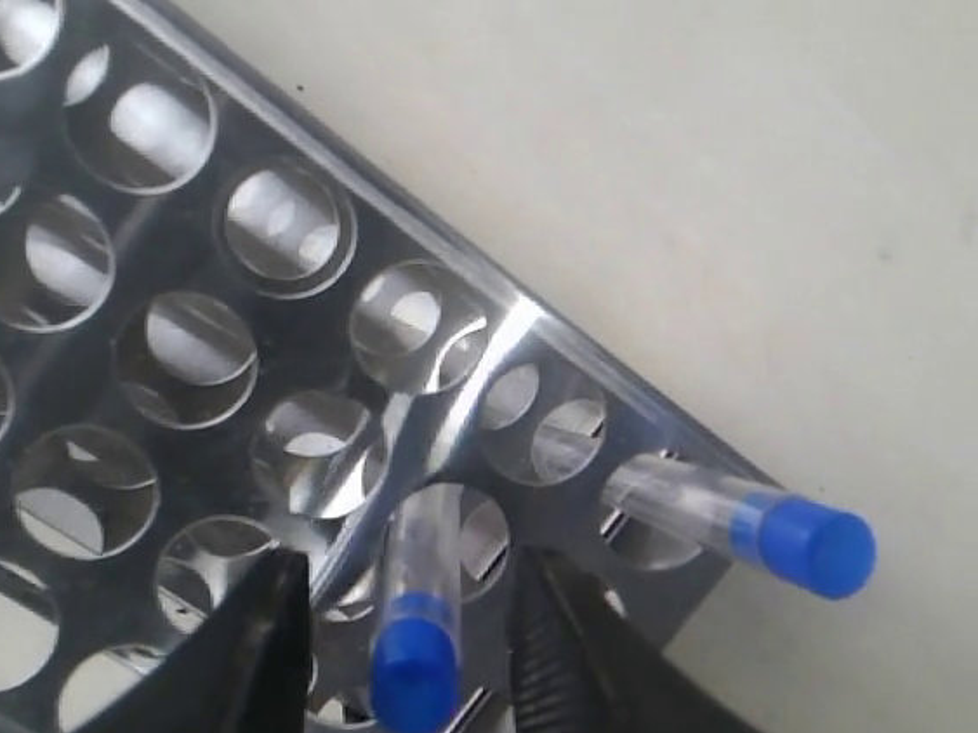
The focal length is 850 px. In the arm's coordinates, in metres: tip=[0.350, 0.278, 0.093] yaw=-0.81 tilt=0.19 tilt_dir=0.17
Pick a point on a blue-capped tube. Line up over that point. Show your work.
Blue-capped tube: at (419, 652)
Spot straight below the gripper: (416, 607)
Offset right in the image: about -0.001 m
Offset up in the image: about 0.000 m
Image right, in the arm's axes = (cos(yaw), sin(yaw)) = (cos(-0.81), sin(-0.81)) = (0.689, -0.724)
Image up, in the arm's axes = (-sin(yaw), cos(yaw)) = (0.724, 0.689)
Move = offset right * image right + offset up * image up = -0.001 * (0.689, -0.724) + 0.000 * (0.724, 0.689) = (-0.001, 0.001) m
New position = tip + move = (0.350, 0.278) + (-0.001, 0.001) = (0.349, 0.279) m
Length of the move = sqrt((-0.001)^2 + 0.001^2) = 0.001 m
Already lined up (within 0.02 m)? 0.001 < 0.02, so yes
